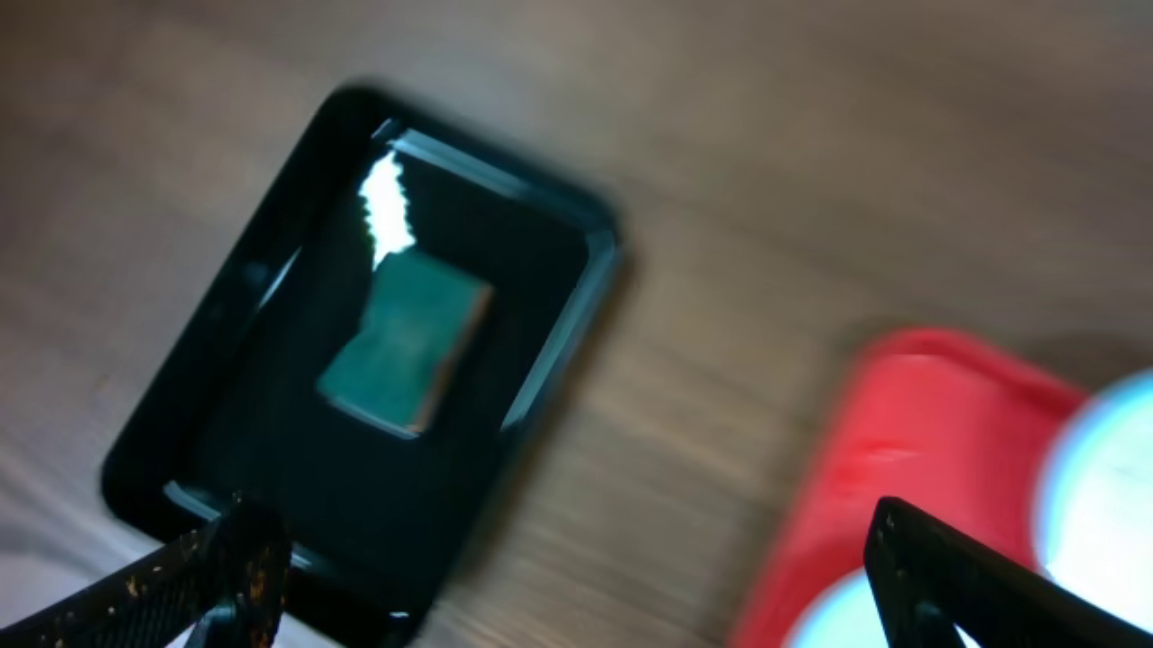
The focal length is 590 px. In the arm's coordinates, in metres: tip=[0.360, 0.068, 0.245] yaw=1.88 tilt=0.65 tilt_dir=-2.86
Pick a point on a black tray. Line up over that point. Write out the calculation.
Black tray: at (272, 386)
Where the gripper would land: (566, 467)
Error right in the picture ≈ -0.175 m
Error up in the picture ≈ 0.045 m
Picture right, in the arm's axes = (cos(yaw), sin(yaw)) = (cos(1.88), sin(1.88)) = (-0.304, 0.953)
Picture up, in the arm's axes = (-sin(yaw), cos(yaw)) = (-0.953, -0.304)
Move = error right × picture right + error up × picture up = -0.175 × (-0.304, 0.953) + 0.045 × (-0.953, -0.304) = (0.010, -0.180) m
Target = tip + move = (0.360, 0.068) + (0.010, -0.180) = (0.370, -0.112) m
Length of the move = √(0.010² + (-0.180)²) = 0.180 m
Lined up before the move (within 0.02 m)? 0.180 ≥ 0.02, so no
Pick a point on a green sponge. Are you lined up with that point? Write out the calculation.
Green sponge: at (411, 342)
Where the gripper would land: (566, 467)
Error right in the picture ≈ -0.087 m
Error up in the picture ≈ 0.068 m
Picture right, in the arm's axes = (cos(yaw), sin(yaw)) = (cos(1.88), sin(1.88)) = (-0.304, 0.953)
Picture up, in the arm's axes = (-sin(yaw), cos(yaw)) = (-0.953, -0.304)
Move = error right × picture right + error up × picture up = -0.087 × (-0.304, 0.953) + 0.068 × (-0.953, -0.304) = (-0.038, -0.104) m
Target = tip + move = (0.360, 0.068) + (-0.038, -0.104) = (0.322, -0.036) m
Length of the move = √((-0.038)² + (-0.104)²) = 0.111 m
Lined up (within 0.02 m)? 0.111 ≥ 0.02, so no
